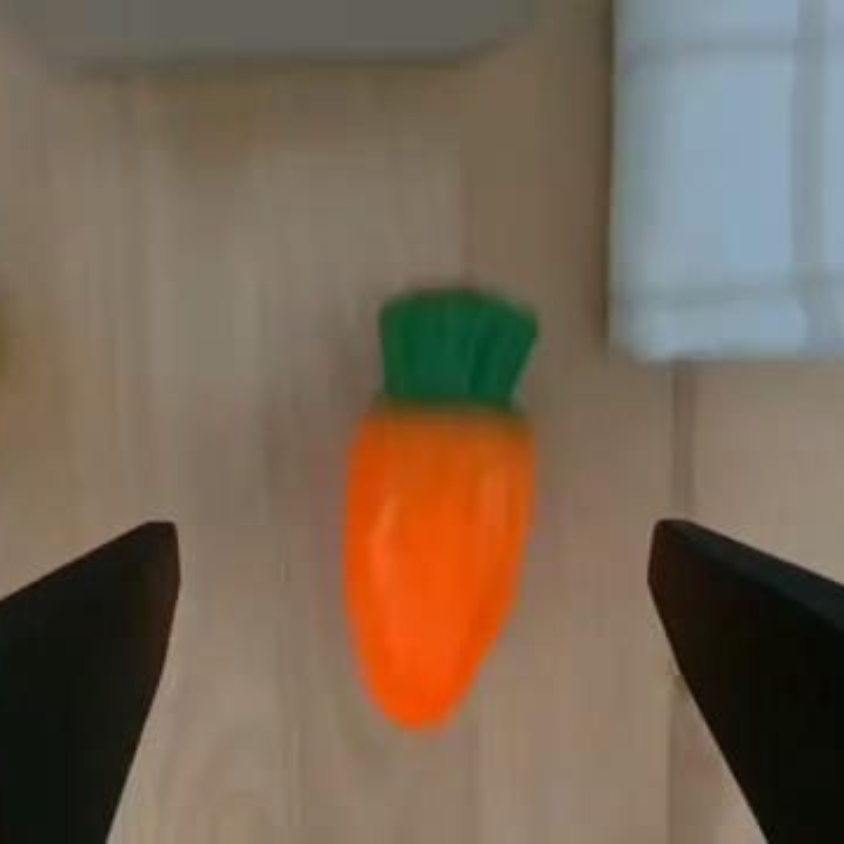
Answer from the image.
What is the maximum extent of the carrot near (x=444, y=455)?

About 3.5 inches

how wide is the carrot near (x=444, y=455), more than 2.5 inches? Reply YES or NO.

NO

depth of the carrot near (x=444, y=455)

About 5.6 inches

